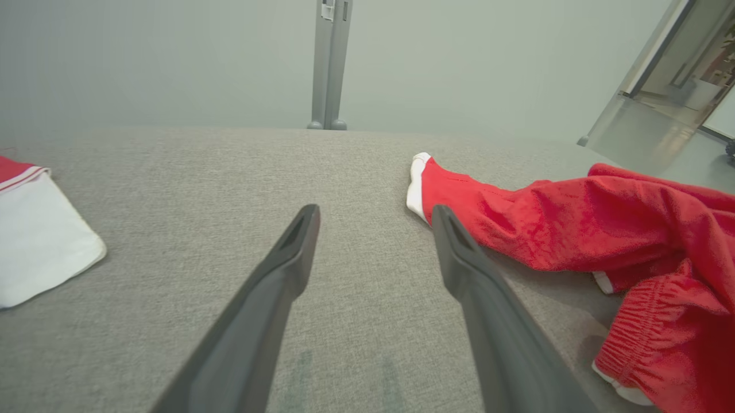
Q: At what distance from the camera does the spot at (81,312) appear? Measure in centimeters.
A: 15
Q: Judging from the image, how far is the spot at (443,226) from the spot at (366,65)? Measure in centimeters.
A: 66
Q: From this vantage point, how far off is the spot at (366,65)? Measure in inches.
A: 26
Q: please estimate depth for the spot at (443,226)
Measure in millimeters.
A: 93
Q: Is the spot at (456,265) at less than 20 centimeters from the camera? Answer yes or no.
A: yes
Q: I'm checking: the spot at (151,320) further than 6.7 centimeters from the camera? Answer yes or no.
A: yes
